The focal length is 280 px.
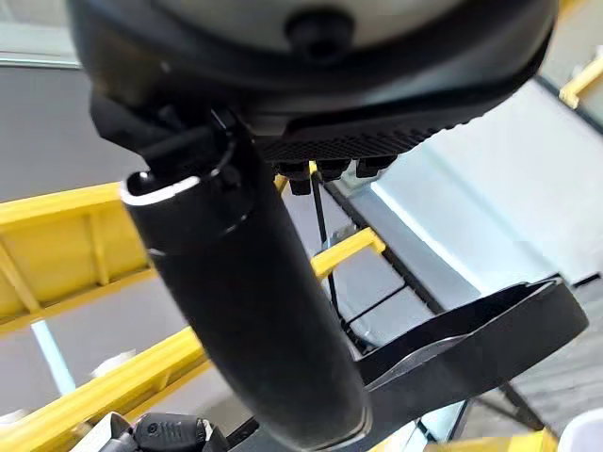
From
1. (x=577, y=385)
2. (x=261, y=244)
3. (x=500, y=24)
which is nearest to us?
(x=500, y=24)

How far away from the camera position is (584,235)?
1.432 metres

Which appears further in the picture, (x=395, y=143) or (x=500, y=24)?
(x=395, y=143)

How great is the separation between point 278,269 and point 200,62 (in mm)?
43

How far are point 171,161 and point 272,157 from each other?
0.086 ft

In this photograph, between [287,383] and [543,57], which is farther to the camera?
[287,383]

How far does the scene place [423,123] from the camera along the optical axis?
0.198 ft

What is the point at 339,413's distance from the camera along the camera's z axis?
0.086 metres

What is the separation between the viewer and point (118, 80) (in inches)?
1.89

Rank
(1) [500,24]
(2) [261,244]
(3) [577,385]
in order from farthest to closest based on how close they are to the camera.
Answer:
1. (3) [577,385]
2. (2) [261,244]
3. (1) [500,24]

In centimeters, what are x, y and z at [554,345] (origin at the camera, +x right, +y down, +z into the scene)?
(20.0, 8.9, 22.2)

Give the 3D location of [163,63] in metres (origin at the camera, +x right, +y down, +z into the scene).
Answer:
(-0.022, -0.026, 0.044)

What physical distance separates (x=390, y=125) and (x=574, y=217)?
6.457ft

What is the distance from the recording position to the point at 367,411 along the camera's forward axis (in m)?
0.101

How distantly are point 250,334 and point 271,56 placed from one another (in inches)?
2.33

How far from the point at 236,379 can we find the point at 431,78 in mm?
81

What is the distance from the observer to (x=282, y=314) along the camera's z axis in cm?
7.0

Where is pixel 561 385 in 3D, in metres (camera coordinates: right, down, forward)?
(1.036, 0.613, 1.115)

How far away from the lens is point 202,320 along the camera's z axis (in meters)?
0.068

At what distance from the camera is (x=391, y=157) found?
0.324 feet

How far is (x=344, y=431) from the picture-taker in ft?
0.294

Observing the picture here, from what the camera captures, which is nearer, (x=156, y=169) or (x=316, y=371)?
(x=156, y=169)

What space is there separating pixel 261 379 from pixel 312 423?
2.3 centimetres
